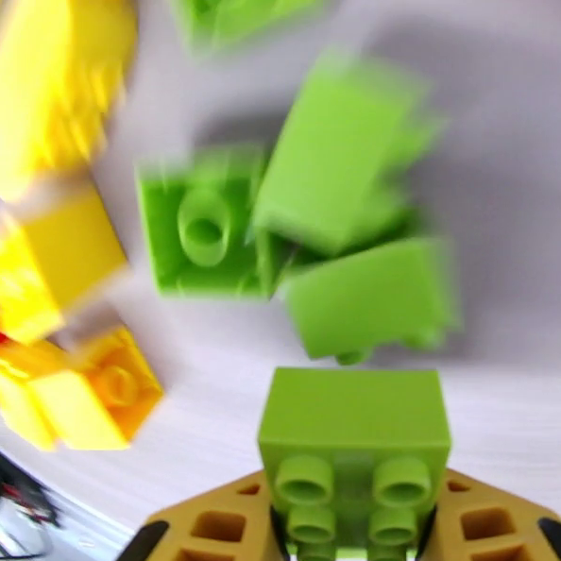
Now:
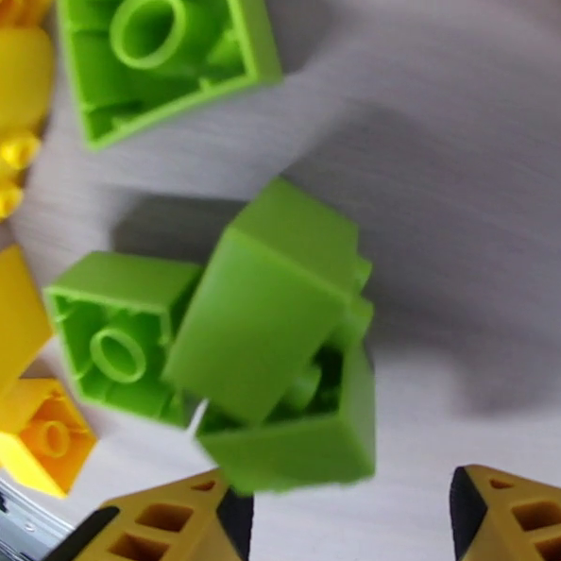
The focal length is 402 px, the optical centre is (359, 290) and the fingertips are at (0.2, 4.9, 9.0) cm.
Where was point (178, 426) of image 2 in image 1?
[261, 297]
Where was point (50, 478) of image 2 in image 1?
[114, 423]
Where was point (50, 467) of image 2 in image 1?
[115, 412]
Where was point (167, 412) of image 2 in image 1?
[250, 283]
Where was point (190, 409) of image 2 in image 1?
[276, 267]
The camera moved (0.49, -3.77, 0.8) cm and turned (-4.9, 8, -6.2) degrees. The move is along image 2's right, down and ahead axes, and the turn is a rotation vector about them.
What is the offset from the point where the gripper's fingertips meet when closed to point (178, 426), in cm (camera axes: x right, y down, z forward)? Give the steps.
Same point in image 1: (261, 297)
Lens distortion: too large to triangulate
Depth by eye ≈ 7.6 cm
Right of the camera ≈ -3.9 cm
Down from the camera ≈ 2.9 cm
From the fingertips = (right, down, depth) - fingertips = (-3.9, 2.9, 7.6) - (0.2, 4.9, 9.0) = (-4.1, -2.0, -1.4) cm
If I closed now, would that point be between the fingertips? no
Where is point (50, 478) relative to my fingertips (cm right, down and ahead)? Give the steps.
Same point in image 1: (114, 423)
Lens distortion: too large to triangulate
Depth by eye ≈ 8.8 cm
Right of the camera ≈ -10.4 cm
Down from the camera ≈ 6.2 cm
From the fingertips = (right, down, depth) - fingertips = (-10.4, 6.2, 8.8) - (0.2, 4.9, 9.0) = (-10.6, 1.3, -0.2) cm
If I closed now, would that point be between the fingertips? no
